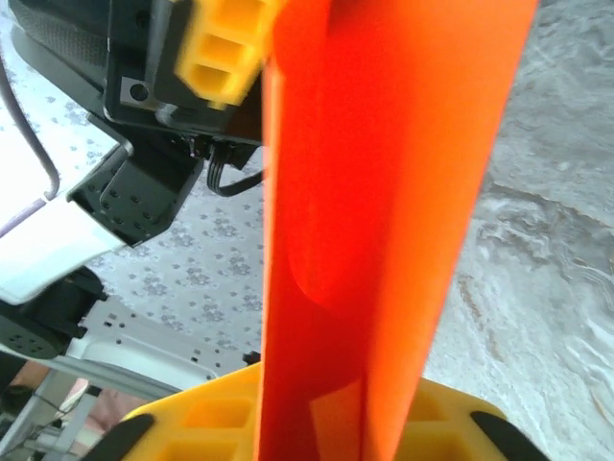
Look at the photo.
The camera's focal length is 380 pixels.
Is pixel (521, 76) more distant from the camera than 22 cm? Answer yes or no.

Yes.

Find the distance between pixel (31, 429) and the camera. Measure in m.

0.716 m.

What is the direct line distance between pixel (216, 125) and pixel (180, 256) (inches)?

26.3 in.

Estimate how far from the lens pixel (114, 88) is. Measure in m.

0.134 m.

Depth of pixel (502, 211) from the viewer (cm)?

42.3 cm.

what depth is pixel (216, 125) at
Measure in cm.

12.9 cm.

